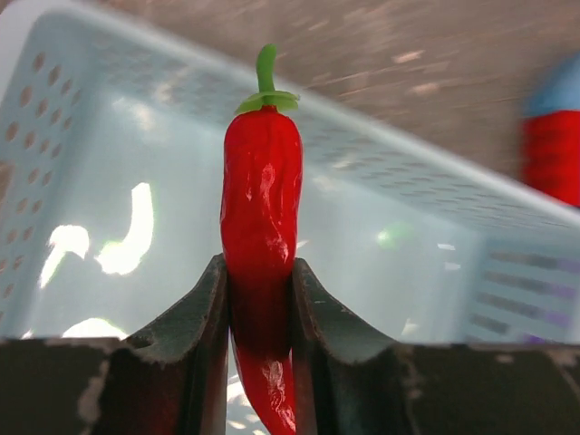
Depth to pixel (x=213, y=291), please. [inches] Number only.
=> 4.2
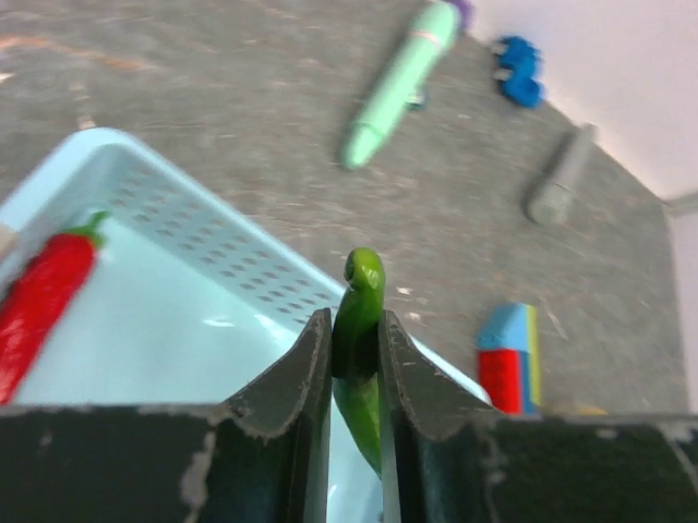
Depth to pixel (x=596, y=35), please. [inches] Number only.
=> 22.5
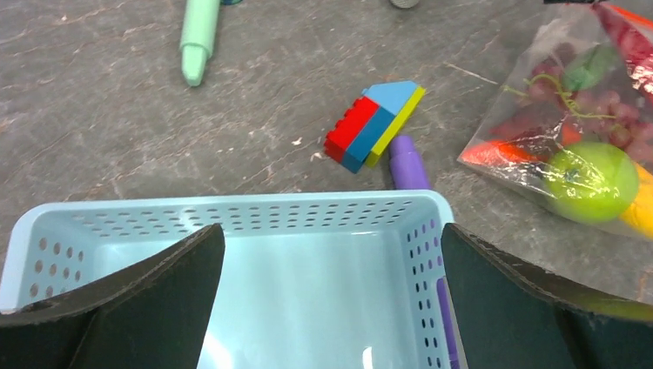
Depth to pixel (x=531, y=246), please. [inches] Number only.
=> 14.7
